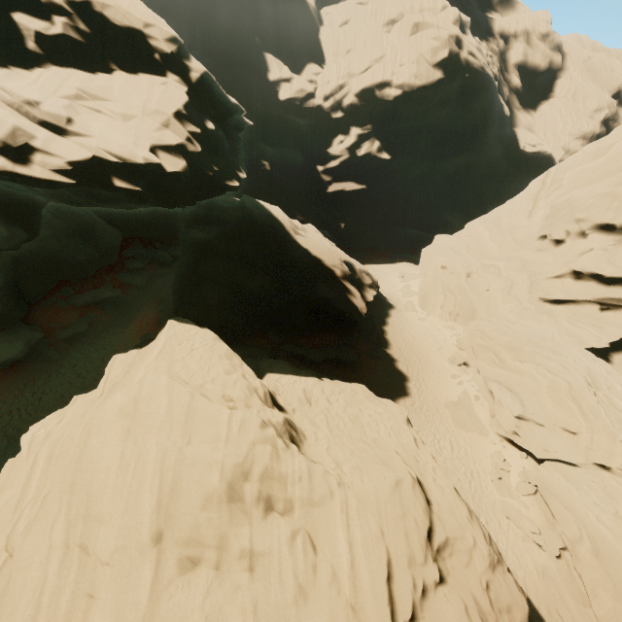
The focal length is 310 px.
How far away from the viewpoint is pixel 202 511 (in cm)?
768

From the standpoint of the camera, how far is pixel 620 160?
80.6ft

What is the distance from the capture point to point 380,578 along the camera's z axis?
836 centimetres

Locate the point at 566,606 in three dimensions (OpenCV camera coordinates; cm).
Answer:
(1189, 1380, 1450)

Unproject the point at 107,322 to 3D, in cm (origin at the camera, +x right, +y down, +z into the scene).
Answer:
(-1710, 94, 2612)

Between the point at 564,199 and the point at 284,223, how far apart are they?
24.6 meters

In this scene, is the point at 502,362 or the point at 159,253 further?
the point at 159,253

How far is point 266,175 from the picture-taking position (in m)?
49.5

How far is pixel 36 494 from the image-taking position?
30.1 feet

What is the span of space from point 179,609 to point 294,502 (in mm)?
3440

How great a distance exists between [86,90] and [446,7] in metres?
64.7

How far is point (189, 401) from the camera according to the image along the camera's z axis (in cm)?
927

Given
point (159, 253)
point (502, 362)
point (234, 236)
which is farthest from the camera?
point (159, 253)

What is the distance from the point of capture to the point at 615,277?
23922mm

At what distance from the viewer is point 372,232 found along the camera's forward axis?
61.1 metres

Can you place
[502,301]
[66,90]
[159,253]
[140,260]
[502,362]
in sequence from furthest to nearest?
[159,253] → [140,260] → [502,301] → [502,362] → [66,90]

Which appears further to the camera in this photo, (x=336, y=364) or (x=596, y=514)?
(x=336, y=364)

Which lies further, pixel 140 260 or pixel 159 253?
pixel 159 253

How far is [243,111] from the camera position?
60.3 ft

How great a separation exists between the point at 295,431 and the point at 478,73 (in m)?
67.7

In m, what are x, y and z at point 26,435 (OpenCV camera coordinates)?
(-9.40, 4.13, 10.29)

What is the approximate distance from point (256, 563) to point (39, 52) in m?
20.8

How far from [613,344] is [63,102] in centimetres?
3690
